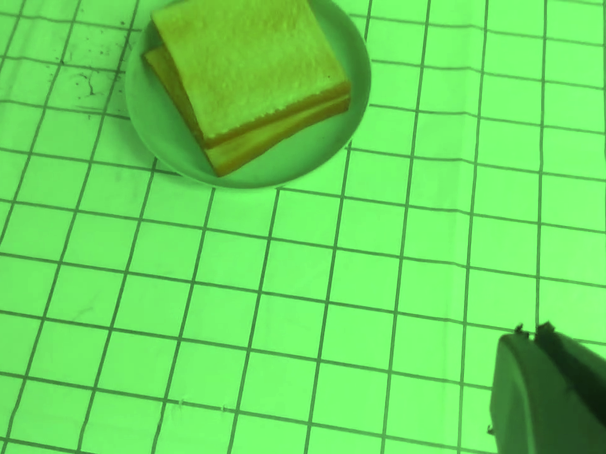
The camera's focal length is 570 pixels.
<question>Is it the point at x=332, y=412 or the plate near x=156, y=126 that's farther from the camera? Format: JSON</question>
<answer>{"value": "plate near x=156, y=126"}</answer>
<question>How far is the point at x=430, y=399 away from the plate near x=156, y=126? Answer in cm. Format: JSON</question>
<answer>{"value_cm": 27.9}</answer>
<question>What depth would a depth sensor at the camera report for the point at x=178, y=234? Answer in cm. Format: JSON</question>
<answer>{"value_cm": 41.7}</answer>
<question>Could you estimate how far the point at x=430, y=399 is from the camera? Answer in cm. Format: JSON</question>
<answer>{"value_cm": 36.9}</answer>
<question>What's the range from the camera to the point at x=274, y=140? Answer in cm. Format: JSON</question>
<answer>{"value_cm": 42.3}</answer>
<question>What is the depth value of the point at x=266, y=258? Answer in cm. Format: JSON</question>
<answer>{"value_cm": 40.8}</answer>
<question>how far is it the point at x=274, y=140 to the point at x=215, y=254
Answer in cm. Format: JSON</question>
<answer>{"value_cm": 9.4}</answer>
